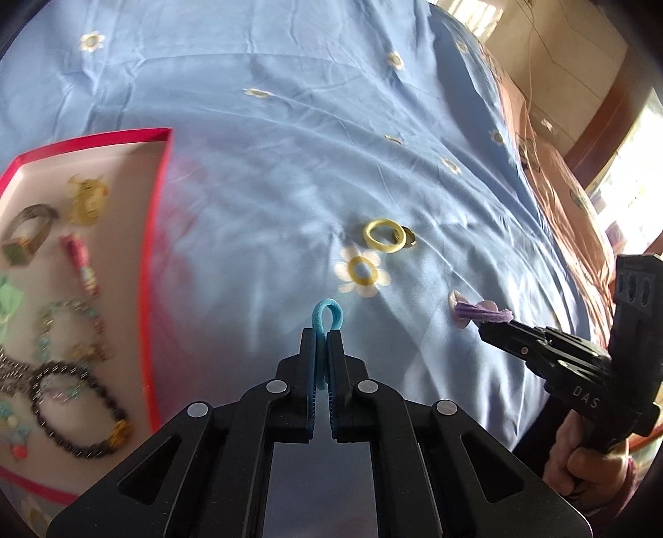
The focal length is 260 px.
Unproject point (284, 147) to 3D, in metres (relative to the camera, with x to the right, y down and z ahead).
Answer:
(-0.037, -0.127, 0.237)

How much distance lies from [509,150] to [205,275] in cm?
70.3

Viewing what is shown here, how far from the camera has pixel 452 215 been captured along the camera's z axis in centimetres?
27.2

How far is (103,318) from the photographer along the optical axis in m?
0.11

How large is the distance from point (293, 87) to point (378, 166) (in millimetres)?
215

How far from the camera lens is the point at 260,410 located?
67 mm

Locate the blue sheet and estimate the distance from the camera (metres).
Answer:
[269,144], 0.233 metres

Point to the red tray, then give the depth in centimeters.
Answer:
(124,221), 14.4 centimeters

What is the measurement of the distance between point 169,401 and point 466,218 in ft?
1.15

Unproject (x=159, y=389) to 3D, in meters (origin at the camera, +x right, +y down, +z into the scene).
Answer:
(-0.083, 0.061, 0.104)

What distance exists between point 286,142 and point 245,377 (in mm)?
225

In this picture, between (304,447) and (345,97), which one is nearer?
(304,447)

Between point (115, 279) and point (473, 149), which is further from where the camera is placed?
point (473, 149)

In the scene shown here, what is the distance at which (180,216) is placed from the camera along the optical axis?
167 millimetres

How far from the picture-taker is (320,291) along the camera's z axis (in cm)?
16.6

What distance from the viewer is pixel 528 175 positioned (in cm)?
66.7

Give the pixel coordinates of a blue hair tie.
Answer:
(326, 319)

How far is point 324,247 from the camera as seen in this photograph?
0.19 m

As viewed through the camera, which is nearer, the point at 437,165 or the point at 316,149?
the point at 316,149

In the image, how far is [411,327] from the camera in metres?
0.17
